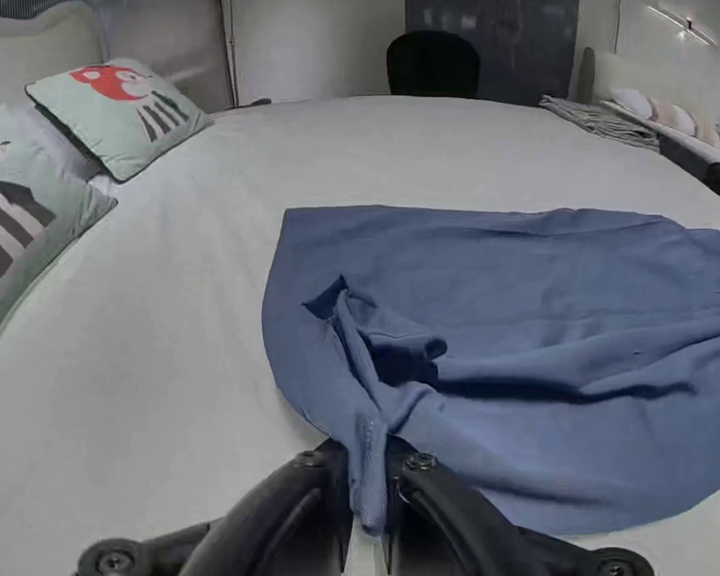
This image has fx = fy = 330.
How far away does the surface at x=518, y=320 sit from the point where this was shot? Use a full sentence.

The estimated depth of the surface at x=518, y=320 from the camera is 0.209 m.

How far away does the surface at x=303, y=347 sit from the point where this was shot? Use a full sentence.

The estimated depth of the surface at x=303, y=347 from the camera is 0.193 m.

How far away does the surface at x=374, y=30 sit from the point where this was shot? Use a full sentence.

The estimated depth of the surface at x=374, y=30 from the camera is 1.913 m.

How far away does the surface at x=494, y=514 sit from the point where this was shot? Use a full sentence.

The estimated depth of the surface at x=494, y=514 from the camera is 0.060 m.

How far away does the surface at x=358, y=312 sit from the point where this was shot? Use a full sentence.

The estimated depth of the surface at x=358, y=312 from the camera is 0.216 m.

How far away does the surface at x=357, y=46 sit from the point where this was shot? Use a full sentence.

The estimated depth of the surface at x=357, y=46 from the camera is 1.983 m.

